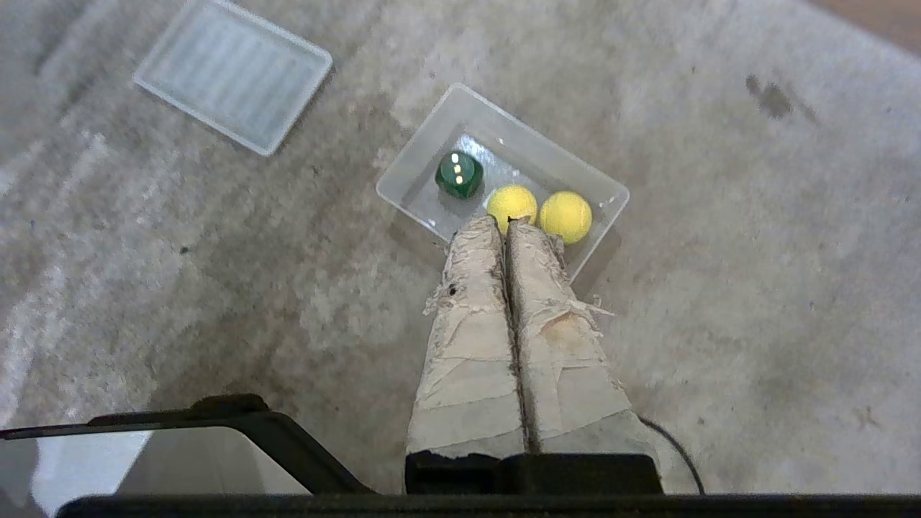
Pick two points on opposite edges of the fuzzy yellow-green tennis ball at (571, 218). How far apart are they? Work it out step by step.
Physical size ≈ 6.4 cm
Edge pixels: (543, 202), (588, 228)
Apparent size = √((588 − 543)² + (228 − 202)²) = 52 px
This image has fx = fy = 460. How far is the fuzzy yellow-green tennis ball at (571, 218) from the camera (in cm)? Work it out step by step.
Depth = focal length × physical size / apparent size = 460 × 6.4 / 52 = 56.6 cm
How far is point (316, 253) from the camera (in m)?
0.656
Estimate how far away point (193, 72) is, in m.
0.723
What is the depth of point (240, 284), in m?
0.658
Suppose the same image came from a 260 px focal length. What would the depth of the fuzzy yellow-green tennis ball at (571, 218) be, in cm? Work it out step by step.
Depth = focal length × physical size / apparent size = 260 × 6.4 / 52 = 32.0 cm
